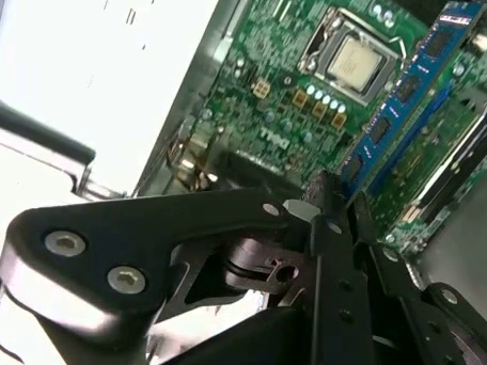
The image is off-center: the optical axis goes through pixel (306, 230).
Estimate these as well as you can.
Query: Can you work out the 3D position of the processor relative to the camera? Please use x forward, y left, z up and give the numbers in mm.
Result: (323, -38, 132)
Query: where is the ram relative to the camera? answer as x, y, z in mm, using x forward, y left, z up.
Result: (152, -39, 54)
